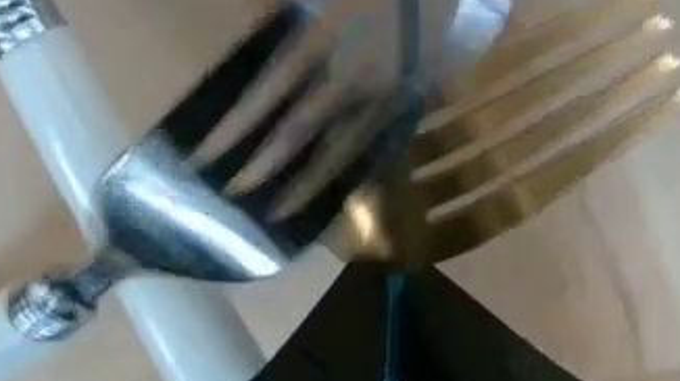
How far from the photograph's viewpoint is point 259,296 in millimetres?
137

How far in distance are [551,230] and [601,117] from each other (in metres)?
0.027

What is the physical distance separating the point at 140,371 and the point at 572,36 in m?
0.112

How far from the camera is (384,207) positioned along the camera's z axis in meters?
0.105

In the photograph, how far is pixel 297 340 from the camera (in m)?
0.077

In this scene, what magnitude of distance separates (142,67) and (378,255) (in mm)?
50

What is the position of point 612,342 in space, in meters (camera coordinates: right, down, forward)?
(0.053, 0.030, 0.135)

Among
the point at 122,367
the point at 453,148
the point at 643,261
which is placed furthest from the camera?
the point at 122,367

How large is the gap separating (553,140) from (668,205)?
1.18 inches

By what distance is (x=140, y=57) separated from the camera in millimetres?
111

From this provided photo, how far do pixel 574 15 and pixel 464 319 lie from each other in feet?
0.159

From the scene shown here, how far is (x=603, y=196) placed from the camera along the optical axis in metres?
0.118

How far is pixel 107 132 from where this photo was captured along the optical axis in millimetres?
109

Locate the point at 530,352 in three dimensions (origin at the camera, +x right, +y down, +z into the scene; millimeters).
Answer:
(21, 17, 74)

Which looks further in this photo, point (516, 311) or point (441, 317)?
point (516, 311)

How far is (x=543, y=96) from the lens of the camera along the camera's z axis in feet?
0.333

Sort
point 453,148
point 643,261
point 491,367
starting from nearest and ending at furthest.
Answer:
point 491,367
point 453,148
point 643,261

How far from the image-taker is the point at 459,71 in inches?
3.89

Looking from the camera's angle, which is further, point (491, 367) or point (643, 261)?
point (643, 261)

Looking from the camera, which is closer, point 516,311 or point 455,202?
point 455,202

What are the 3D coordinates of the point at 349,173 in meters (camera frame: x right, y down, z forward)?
(0.001, -0.003, 0.102)

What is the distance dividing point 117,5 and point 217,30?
0.054 feet

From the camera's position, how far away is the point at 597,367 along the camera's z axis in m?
0.139
